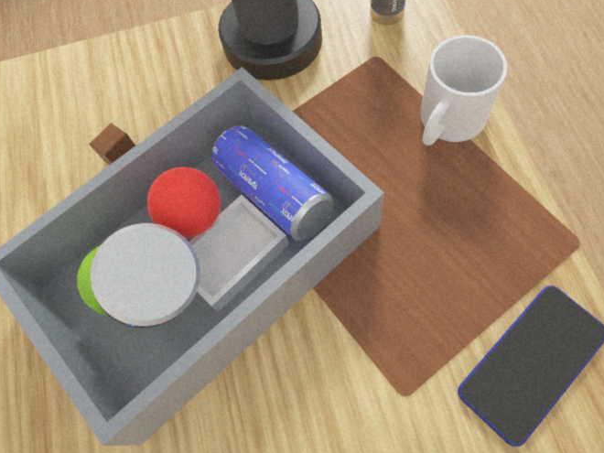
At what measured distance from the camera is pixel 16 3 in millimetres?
1587

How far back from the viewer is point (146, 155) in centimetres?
49.2

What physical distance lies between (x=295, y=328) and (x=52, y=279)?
251 millimetres

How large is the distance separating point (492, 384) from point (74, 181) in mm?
477

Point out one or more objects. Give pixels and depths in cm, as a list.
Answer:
- can [273, 182]: 46.9 cm
- block [112, 144]: 54.0 cm
- mug [463, 74]: 54.8 cm

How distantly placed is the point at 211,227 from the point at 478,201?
10.70 inches

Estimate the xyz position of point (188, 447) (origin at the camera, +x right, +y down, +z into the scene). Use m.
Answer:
(-0.099, 0.194, 0.452)

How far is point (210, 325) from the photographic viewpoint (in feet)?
1.60

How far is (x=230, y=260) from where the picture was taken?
0.51 metres

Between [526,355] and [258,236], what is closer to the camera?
[526,355]

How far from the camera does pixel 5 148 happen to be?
598 mm

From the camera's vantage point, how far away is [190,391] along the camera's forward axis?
1.471 ft

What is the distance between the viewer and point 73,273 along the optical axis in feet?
1.72

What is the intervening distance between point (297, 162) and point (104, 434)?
31.1 centimetres

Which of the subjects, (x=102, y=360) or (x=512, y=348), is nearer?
(x=512, y=348)

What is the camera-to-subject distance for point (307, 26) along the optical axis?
58.4 centimetres

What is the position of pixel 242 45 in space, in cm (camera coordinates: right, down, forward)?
(-6.7, -20.7, 58.2)

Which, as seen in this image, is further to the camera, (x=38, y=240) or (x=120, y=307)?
(x=38, y=240)
